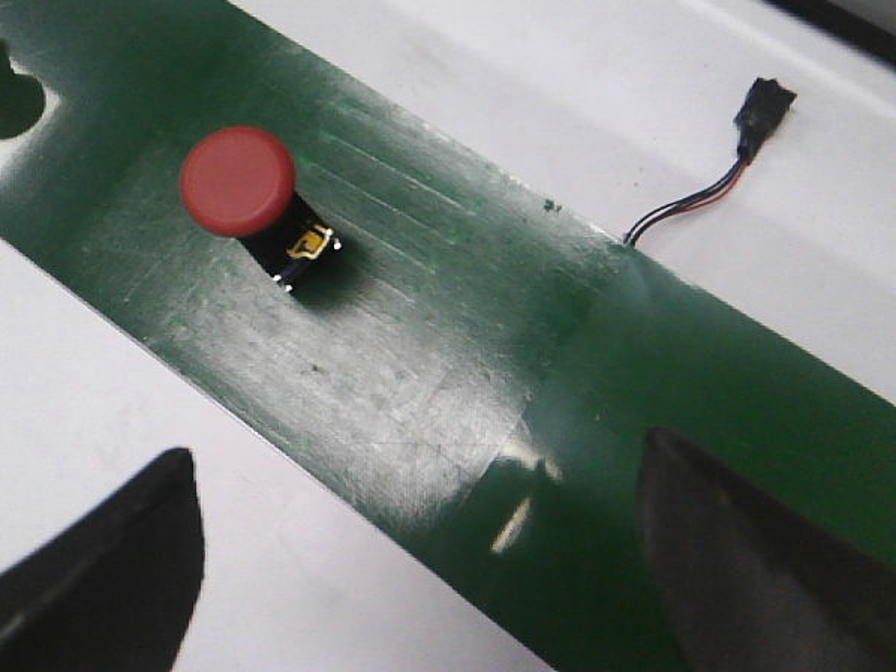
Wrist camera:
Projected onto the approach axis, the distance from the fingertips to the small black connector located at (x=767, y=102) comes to 27.1 cm.
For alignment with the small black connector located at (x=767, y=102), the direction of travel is right.
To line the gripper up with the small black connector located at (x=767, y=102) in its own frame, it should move 16.6 cm to the right and 3.2 cm up.
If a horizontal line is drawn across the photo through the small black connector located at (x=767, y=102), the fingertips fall below it.
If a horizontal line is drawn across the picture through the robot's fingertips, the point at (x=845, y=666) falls below it.
